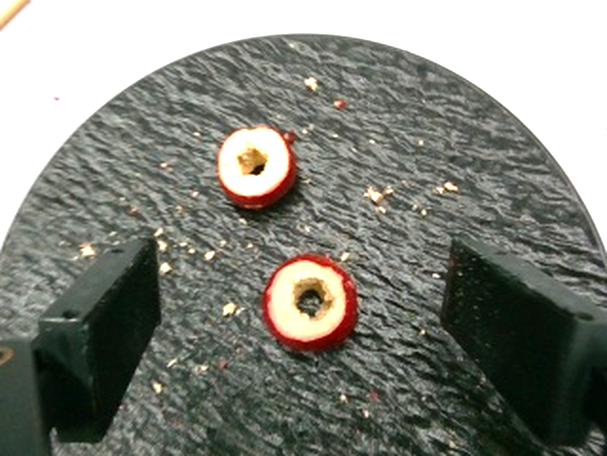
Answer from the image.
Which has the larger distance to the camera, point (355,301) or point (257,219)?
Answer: point (257,219)
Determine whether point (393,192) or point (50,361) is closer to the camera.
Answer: point (50,361)
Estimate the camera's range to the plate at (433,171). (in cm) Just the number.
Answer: 15.1
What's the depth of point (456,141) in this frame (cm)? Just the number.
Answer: 15.1
